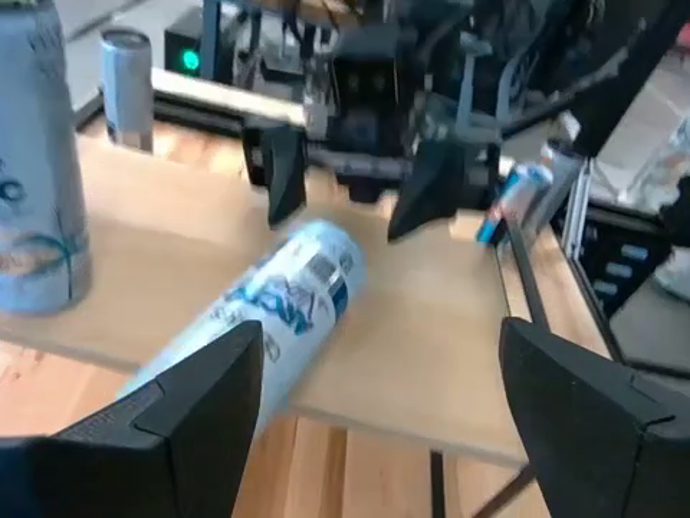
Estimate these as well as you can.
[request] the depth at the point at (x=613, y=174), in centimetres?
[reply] Approx. 321.5 cm
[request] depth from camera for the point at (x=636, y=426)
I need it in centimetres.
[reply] Approx. 6.3 cm
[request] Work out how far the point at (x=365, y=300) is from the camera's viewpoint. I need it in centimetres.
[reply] Approx. 32.5 cm
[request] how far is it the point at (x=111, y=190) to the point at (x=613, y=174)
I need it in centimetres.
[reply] Approx. 354.5 cm
